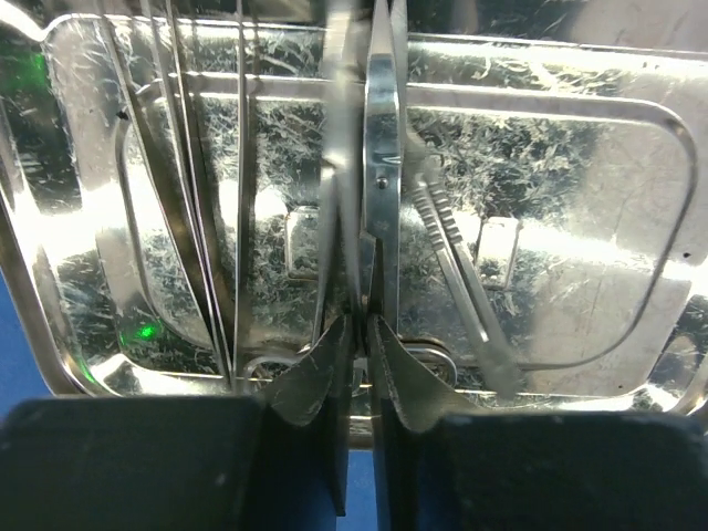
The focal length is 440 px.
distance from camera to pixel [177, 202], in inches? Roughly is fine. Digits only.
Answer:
5
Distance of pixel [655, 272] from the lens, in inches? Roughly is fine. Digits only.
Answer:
6
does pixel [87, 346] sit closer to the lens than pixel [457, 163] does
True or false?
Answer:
False.
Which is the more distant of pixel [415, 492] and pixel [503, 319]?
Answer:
pixel [503, 319]
